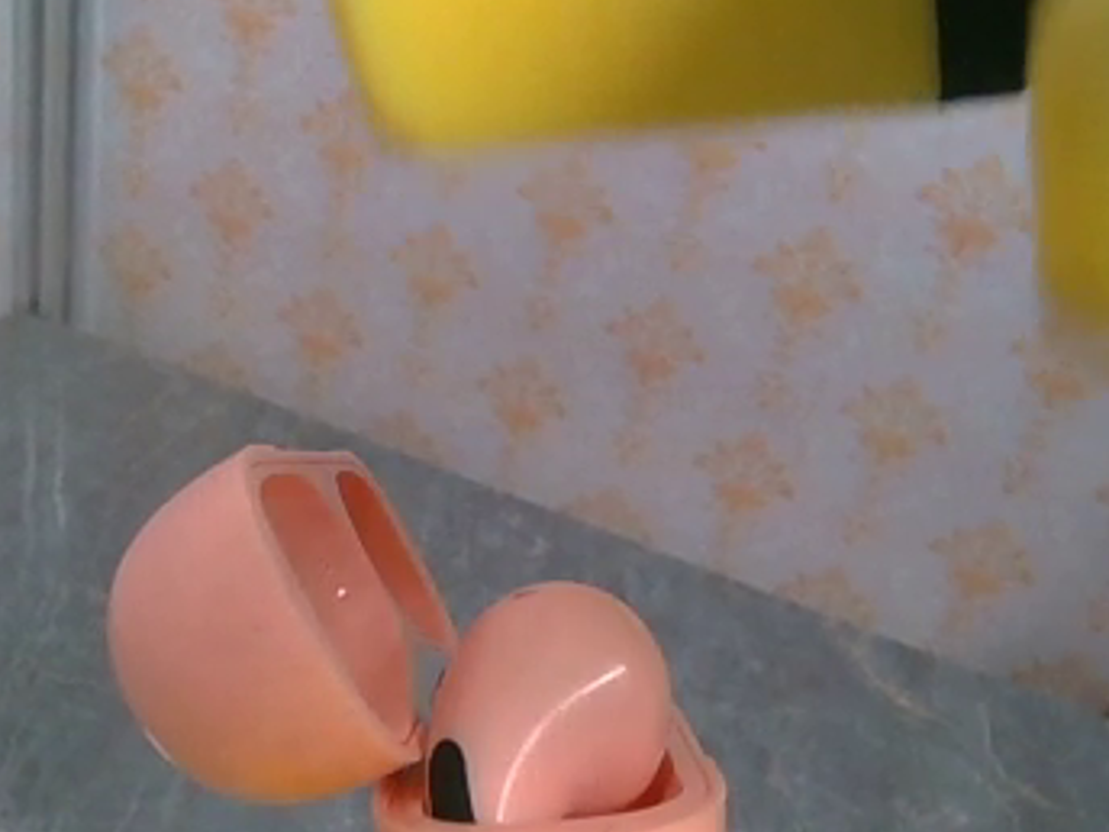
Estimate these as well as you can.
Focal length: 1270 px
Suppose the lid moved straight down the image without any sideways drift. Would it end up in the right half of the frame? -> no
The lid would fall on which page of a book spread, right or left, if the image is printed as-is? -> left
